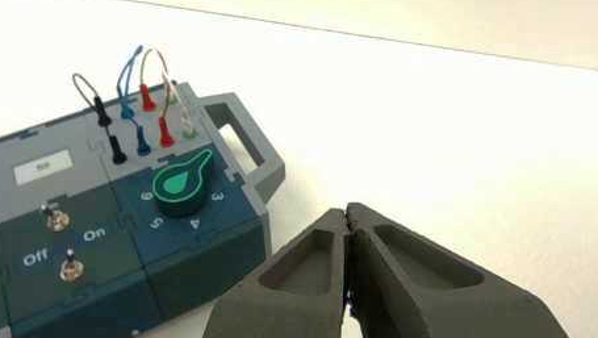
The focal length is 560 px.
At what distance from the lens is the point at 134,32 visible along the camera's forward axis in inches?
31.74

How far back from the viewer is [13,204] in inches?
19.38

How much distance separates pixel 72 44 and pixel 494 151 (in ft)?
1.93

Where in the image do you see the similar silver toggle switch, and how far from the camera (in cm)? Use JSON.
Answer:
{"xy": [58, 218], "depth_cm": 47.6}

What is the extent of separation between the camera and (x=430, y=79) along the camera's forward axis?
0.73m

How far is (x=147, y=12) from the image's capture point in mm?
838

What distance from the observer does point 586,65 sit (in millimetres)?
730

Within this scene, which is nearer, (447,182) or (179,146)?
(179,146)

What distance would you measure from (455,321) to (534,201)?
561 millimetres

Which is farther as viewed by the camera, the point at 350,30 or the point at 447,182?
the point at 350,30

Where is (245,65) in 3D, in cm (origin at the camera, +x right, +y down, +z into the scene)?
(-7.2, -14.1, 75.2)

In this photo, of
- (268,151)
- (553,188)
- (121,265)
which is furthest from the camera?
(553,188)

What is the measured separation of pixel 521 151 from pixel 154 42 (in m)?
0.51

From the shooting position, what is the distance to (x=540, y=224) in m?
0.57

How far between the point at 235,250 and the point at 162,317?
0.284 ft

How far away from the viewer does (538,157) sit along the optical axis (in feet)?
2.08

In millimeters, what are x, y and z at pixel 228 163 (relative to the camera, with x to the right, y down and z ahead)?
(-65, -6, 518)

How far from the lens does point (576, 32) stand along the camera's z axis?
700 mm
